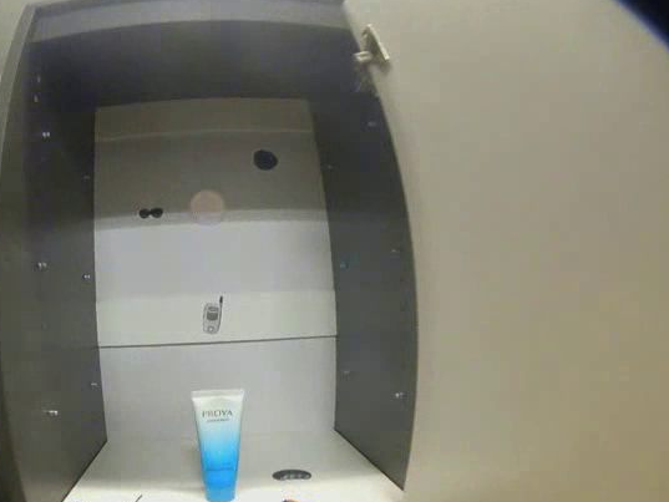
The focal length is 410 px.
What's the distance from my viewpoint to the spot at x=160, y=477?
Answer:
34.2 centimetres.
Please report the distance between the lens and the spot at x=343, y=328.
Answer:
54.2 centimetres.
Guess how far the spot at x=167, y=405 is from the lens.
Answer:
47.0 centimetres.
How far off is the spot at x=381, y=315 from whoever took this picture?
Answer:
43.2 centimetres.
